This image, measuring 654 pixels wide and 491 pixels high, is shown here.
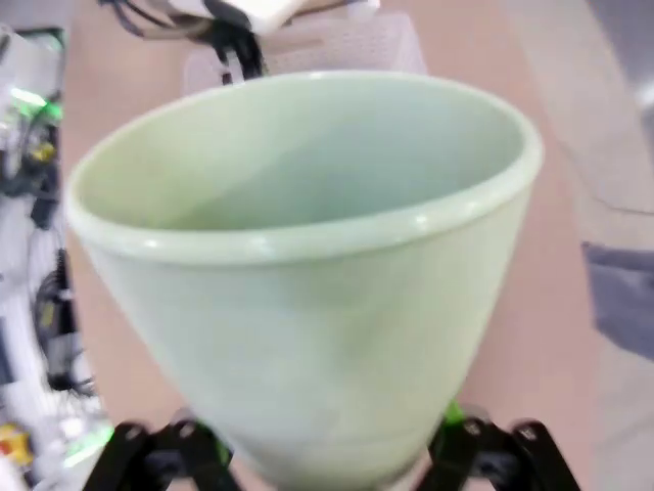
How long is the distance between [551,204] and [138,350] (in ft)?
1.566

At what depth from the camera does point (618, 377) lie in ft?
3.366

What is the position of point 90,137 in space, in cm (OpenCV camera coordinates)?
(-30.6, -15.1, 38.5)

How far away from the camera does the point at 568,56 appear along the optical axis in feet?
3.596

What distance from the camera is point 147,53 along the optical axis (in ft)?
1.232

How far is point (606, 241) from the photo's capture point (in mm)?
1104

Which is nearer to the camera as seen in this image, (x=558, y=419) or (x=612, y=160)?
(x=558, y=419)

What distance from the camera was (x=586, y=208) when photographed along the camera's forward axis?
111.3 centimetres

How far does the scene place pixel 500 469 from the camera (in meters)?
0.082

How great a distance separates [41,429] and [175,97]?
757 millimetres

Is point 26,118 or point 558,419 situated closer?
point 558,419

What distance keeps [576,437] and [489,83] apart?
16.10 inches

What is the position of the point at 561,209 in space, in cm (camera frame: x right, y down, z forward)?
(23.6, -4.9, 32.7)

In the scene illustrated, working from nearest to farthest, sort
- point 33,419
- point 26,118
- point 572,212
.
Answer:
point 572,212 < point 26,118 < point 33,419

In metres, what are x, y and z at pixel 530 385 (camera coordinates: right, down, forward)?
(0.209, 0.134, 0.334)

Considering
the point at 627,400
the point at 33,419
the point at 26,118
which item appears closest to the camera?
the point at 26,118

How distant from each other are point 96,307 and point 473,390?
0.439 m

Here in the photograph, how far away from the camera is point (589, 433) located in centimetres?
32.6

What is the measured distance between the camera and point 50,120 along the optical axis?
0.528 m

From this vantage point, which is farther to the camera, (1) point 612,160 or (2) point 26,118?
(1) point 612,160

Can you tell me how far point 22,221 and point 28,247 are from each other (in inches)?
2.20

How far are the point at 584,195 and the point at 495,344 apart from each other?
3.680ft

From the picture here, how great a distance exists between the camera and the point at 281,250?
46mm
